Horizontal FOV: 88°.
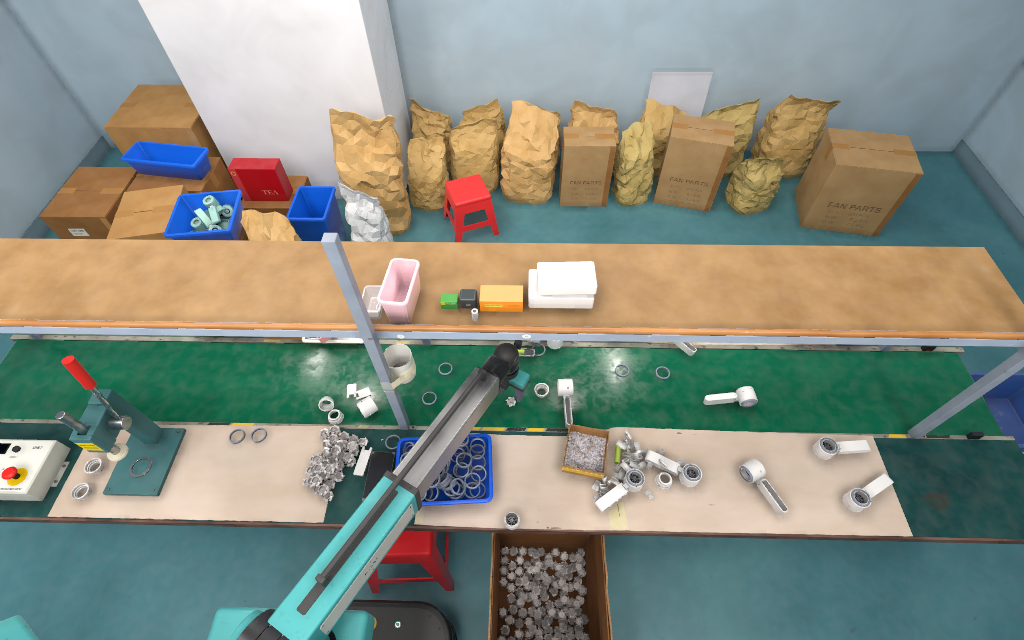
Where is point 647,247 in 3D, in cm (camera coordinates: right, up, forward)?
(39.0, 20.9, 153.1)

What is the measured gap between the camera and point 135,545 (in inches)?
89.04

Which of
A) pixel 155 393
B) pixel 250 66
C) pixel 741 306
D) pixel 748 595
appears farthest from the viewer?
pixel 250 66

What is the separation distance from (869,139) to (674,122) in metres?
1.11

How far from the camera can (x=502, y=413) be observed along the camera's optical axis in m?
1.79

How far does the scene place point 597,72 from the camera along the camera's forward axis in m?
3.37

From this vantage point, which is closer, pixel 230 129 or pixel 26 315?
pixel 26 315

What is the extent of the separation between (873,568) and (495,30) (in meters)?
3.32

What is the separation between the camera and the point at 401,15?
10.254 feet

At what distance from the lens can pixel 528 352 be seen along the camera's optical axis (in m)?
1.91

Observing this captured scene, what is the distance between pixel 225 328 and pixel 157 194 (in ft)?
6.40

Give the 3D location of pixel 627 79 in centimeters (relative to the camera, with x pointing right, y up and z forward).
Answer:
(74.0, 154.0, 340.6)

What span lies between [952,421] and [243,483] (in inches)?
90.14

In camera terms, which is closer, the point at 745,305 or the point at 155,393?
the point at 745,305

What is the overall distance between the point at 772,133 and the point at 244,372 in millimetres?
3327

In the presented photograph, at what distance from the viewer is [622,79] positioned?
11.179 ft

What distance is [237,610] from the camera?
1204 millimetres

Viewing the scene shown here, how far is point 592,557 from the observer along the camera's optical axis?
1872mm

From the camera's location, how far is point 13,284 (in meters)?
1.48

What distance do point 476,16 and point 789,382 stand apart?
2643 millimetres

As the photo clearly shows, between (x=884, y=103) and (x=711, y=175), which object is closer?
(x=711, y=175)

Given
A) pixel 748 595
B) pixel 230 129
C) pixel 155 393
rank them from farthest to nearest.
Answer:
pixel 230 129, pixel 748 595, pixel 155 393

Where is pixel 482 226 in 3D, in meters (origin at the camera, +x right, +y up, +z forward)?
(-0.180, 0.571, 3.249)
